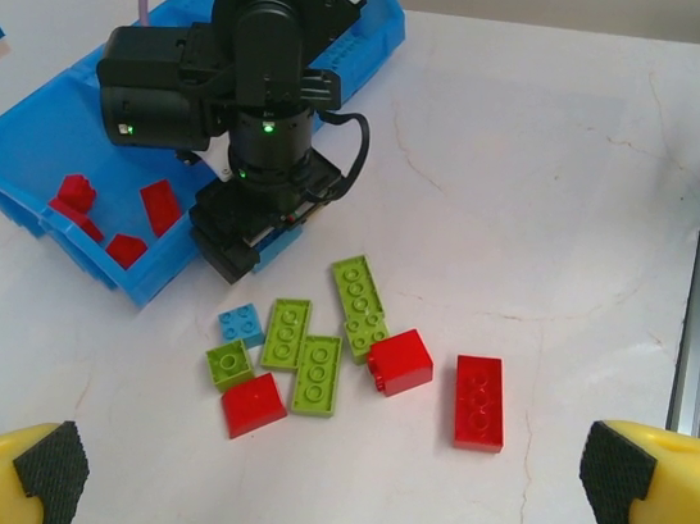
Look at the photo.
From the red rectangular plastic brick at 478,399 to the lime square brick at 231,367: what is the 3D move in camera-relative left/right, up/down and forward/back? Measure in cm. Positive means left and down and forward.
(18.6, -1.2, 5.4)
Assess: does a 20 cm forward motion of the gripper take the fingertips past the long lime brick at 290,313? (yes/no)
no
Do your fingertips sit right of the long lime brick at 290,313? (yes/no)
yes
Ignoring horizontal offset, is the red rectangular plastic brick at 478,399 down or up from the long lime brick at 290,313 in the frame?
down
